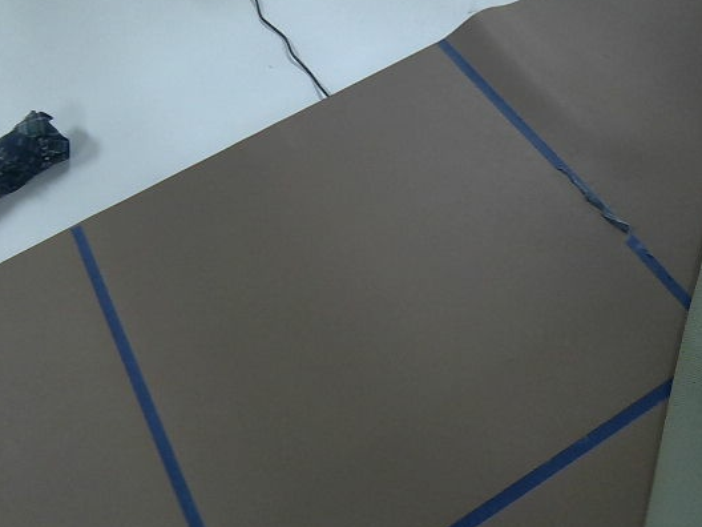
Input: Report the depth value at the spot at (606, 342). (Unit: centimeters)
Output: Depth: 46.6 centimeters.
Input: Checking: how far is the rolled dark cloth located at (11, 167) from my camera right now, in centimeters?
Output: The rolled dark cloth located at (11, 167) sits about 70.6 centimeters away.
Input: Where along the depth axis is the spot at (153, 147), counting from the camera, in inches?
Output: Close to 29.5 inches.
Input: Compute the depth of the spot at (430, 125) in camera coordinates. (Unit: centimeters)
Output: Its depth is about 58.9 centimeters.
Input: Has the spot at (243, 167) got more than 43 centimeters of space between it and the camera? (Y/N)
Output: Y
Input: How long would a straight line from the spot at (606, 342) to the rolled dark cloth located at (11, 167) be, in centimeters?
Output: Straight line: 64.4 centimeters.
